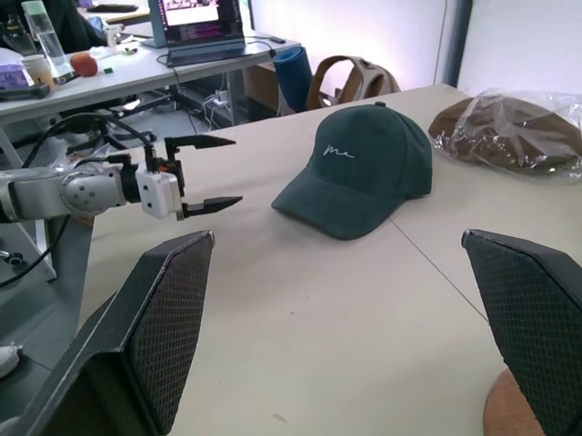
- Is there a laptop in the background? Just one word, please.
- Yes
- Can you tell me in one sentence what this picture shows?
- A dark green cap lies on a pale tabletop beside a robot arm's gripper, with a brown item in clear plastic nearby and a desk with a laptop in the background.
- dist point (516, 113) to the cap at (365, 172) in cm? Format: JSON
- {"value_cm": 29.6}
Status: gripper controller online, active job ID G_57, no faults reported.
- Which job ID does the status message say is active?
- G_57
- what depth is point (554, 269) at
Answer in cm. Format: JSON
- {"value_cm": 7.0}
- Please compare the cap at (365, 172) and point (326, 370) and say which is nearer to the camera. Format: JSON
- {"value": "point (326, 370)"}
